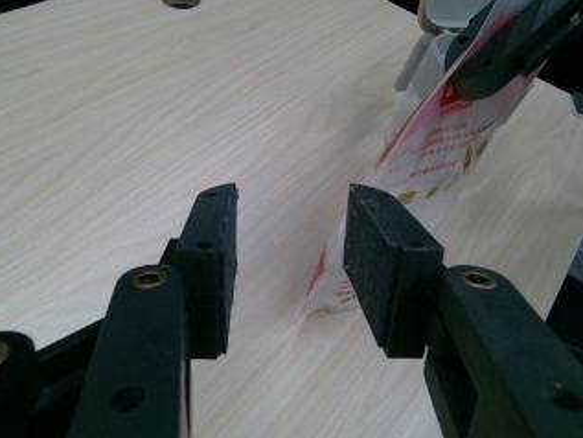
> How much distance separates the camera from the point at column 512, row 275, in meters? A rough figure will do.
0.33 meters
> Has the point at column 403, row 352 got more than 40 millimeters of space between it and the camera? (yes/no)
yes
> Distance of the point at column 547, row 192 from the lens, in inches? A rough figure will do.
16 inches
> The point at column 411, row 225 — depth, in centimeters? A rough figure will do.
9 centimeters
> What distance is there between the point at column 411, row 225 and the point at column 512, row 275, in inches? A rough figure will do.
11 inches
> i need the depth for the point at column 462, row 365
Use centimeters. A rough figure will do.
7 centimeters
